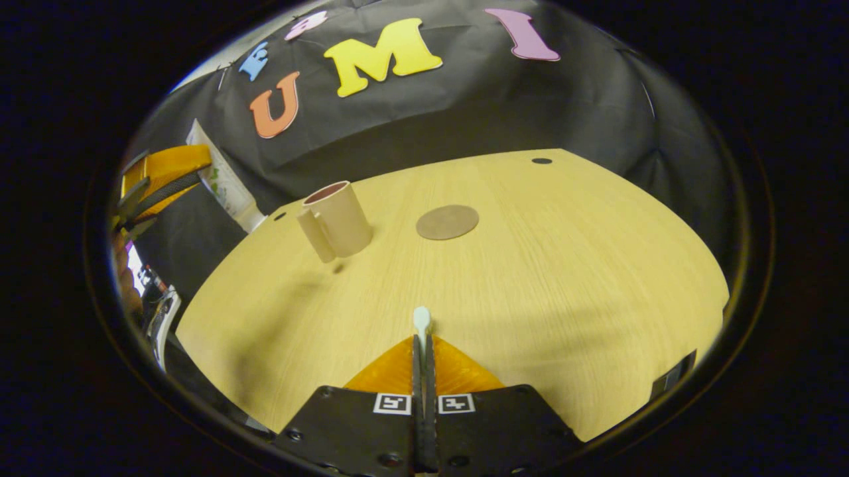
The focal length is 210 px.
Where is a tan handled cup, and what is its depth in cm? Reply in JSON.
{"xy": [331, 217], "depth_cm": 26.8}
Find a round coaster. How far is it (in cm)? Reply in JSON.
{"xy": [449, 220], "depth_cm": 32.9}
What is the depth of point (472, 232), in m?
0.292
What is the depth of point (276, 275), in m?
0.328
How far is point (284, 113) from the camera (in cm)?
53.6
